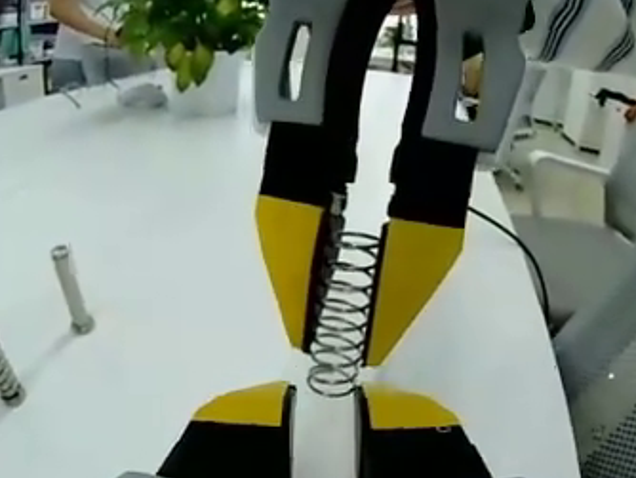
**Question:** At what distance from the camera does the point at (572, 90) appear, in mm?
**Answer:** The camera is 3772 mm from the point at (572, 90).

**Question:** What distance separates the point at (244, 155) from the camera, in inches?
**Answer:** It's roughly 21.6 in from the lens.

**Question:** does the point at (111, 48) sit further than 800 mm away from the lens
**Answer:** Yes

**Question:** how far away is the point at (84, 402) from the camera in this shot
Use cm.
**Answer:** About 17.8 cm.

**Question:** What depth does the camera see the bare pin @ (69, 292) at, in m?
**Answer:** Somewhere near 0.209 m.

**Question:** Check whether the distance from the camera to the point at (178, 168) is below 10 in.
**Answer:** No

